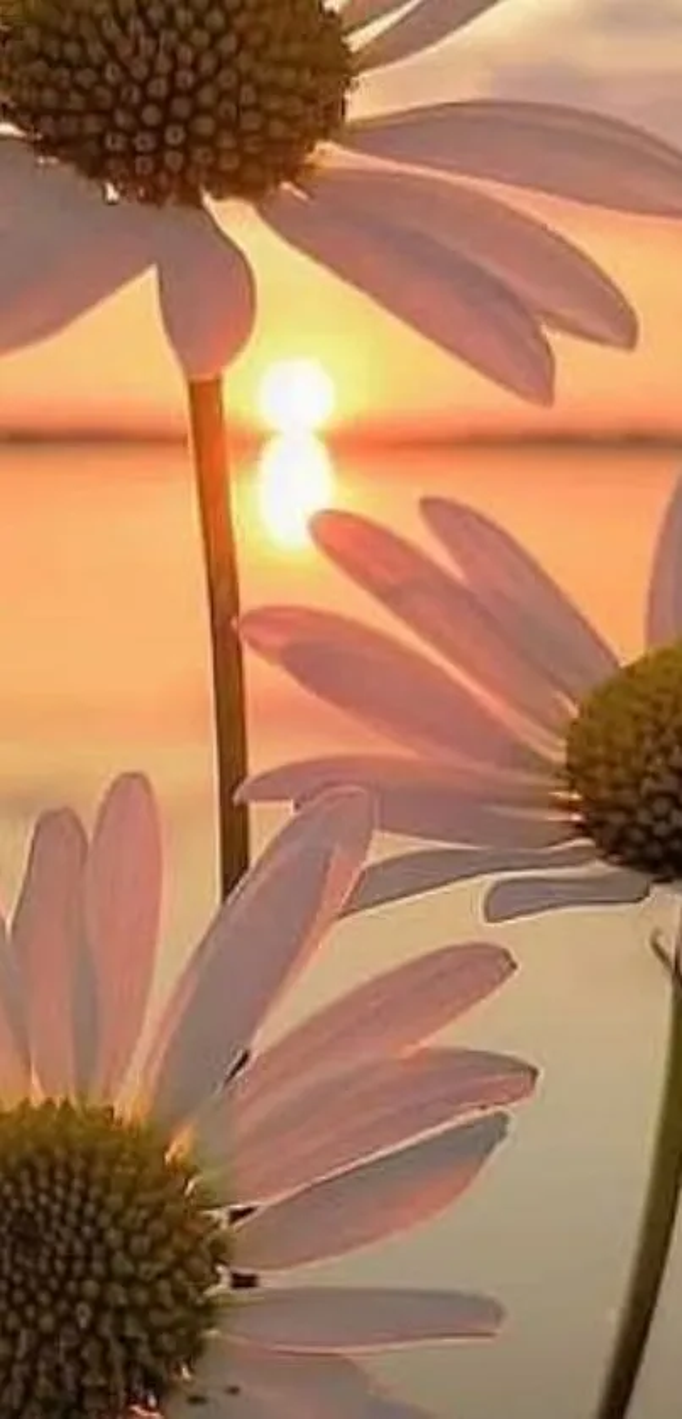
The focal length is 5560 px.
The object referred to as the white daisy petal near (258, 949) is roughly 2.7 centimeters long.
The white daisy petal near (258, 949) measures 0.7 centimeters across.
